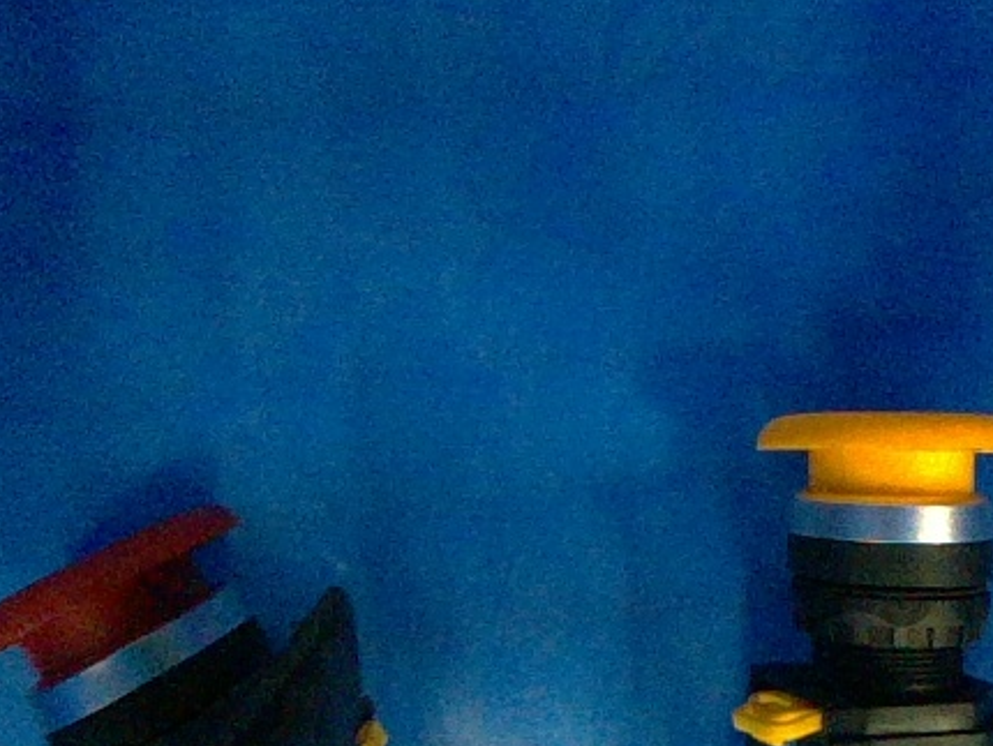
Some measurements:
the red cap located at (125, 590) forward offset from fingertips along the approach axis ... 3.1 centimeters.
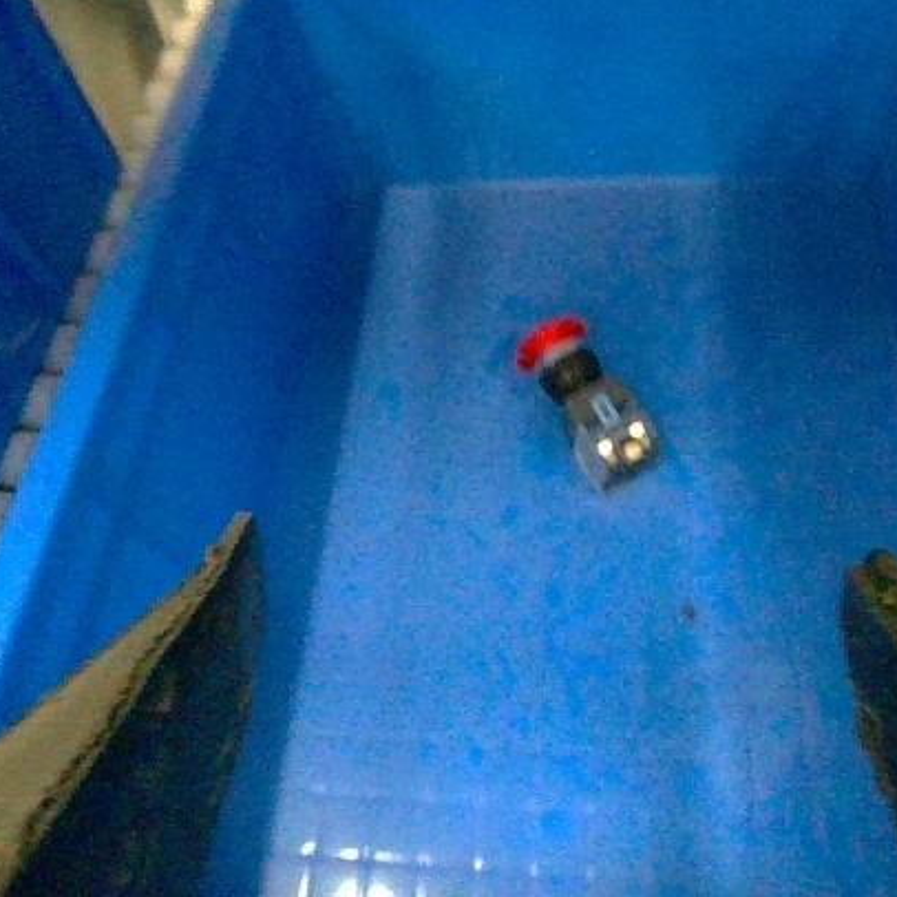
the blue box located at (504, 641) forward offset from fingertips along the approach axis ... 19.3 centimeters.
